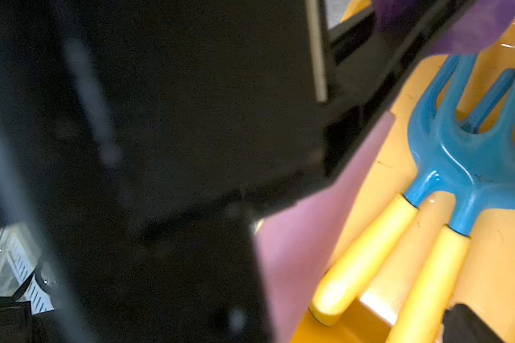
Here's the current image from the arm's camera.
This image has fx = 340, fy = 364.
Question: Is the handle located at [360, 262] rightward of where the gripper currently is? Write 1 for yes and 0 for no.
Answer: 1

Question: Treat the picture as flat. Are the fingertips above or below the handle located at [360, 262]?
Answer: below

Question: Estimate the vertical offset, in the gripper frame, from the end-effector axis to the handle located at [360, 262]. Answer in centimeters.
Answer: down: 9.0 cm

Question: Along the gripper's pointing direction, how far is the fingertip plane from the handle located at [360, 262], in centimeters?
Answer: 10.6 cm

